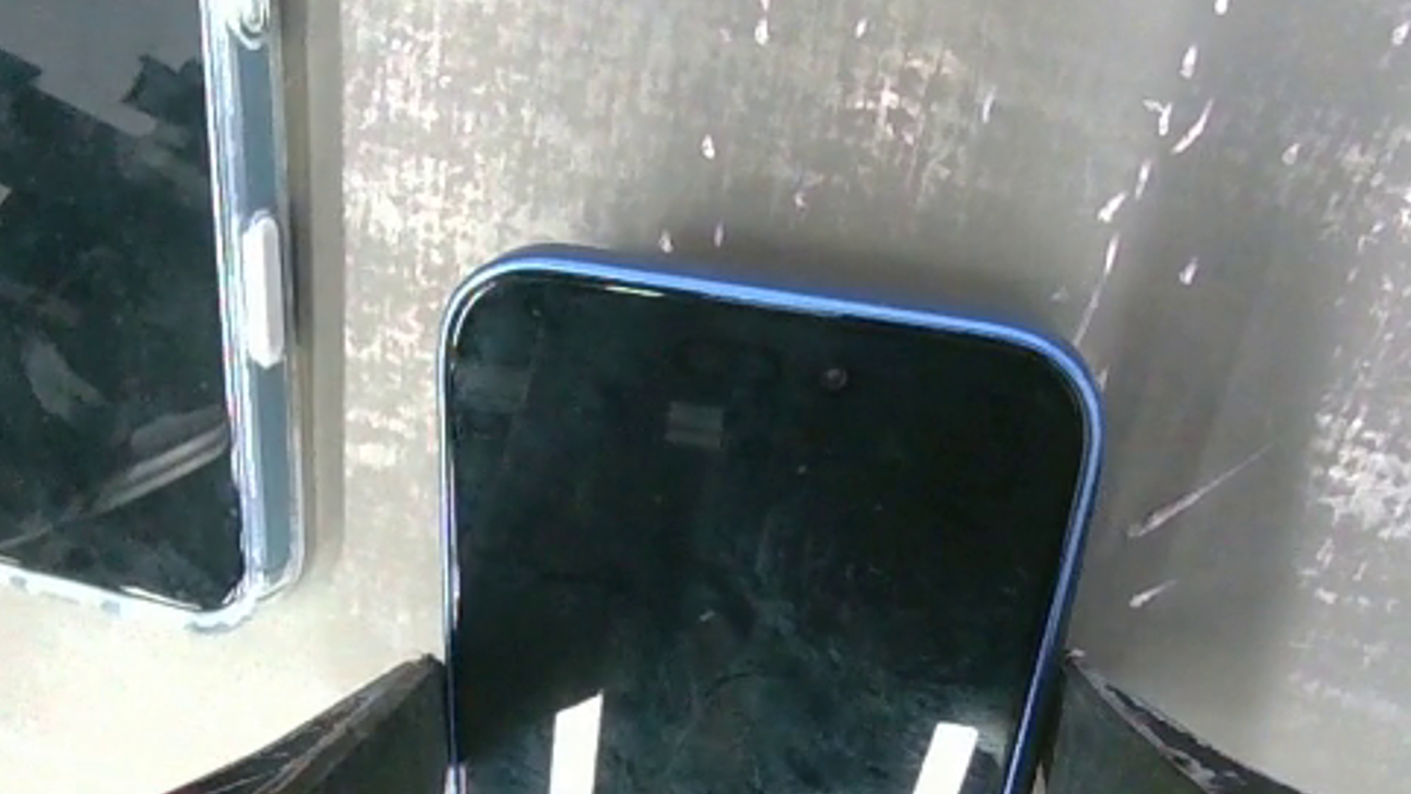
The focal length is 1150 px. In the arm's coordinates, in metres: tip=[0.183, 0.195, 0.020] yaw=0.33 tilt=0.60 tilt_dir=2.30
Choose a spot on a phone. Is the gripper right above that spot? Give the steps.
Phone: pixel (768, 528)
Going straight down, the gripper lands at: (749, 687)
Gap right in the picture ≈ 0.005 m
Gap up in the picture ≈ 0.026 m
Picture right, in the arm's axes = (cos(yaw), sin(yaw)) = (cos(0.33), sin(0.33)) = (0.946, 0.324)
Picture up, in the arm's axes = (-sin(yaw), cos(yaw)) = (-0.324, 0.946)
Move = gap right × picture right + gap up × picture up = 0.005 × (0.946, 0.324) + 0.026 × (-0.324, 0.946) = (-0.004, 0.026) m
Target = tip + move = (0.183, 0.195) + (-0.004, 0.026) = (0.179, 0.221) m
Distance to move = √((-0.004)² + 0.026²) = 0.026 m
Lined up (within 0.02 m)? 0.026 ≥ 0.02, so no
